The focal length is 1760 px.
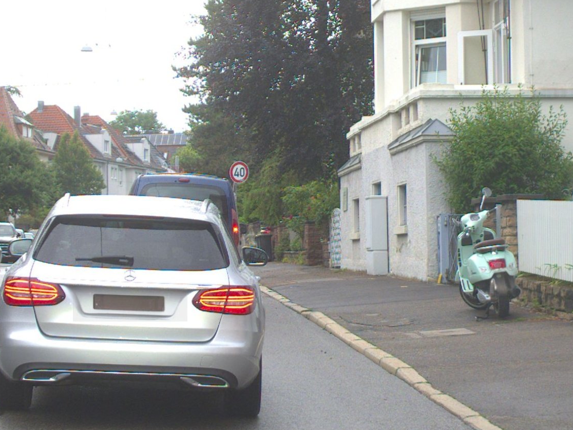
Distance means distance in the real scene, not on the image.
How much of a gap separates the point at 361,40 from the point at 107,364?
104 feet

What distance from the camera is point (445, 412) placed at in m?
12.4

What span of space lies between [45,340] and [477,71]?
21434mm

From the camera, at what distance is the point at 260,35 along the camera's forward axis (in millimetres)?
39855

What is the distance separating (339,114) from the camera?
40494mm

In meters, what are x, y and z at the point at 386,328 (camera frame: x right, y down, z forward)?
(1.13, 1.28, 19.96)

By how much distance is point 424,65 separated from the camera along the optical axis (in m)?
32.4

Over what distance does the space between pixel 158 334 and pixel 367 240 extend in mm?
26096

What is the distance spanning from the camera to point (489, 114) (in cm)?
2856

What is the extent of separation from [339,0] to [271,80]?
244cm

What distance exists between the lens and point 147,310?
1077 cm

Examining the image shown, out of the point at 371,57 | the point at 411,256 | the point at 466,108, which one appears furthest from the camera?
the point at 371,57

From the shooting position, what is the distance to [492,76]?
103 feet

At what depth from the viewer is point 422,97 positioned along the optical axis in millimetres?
29669

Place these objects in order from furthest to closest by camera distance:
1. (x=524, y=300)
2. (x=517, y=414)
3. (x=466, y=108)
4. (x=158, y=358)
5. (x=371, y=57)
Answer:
(x=371, y=57) → (x=466, y=108) → (x=524, y=300) → (x=517, y=414) → (x=158, y=358)

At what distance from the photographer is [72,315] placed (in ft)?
35.2

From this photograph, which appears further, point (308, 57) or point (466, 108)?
point (308, 57)

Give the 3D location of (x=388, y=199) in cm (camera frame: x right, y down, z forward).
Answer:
(184, -27, 3173)

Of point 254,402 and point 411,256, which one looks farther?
point 411,256

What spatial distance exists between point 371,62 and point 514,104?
39.4 ft

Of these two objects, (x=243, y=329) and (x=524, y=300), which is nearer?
(x=243, y=329)

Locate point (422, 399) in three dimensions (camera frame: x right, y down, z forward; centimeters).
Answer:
(101, 136, 1304)

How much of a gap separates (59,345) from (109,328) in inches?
12.4
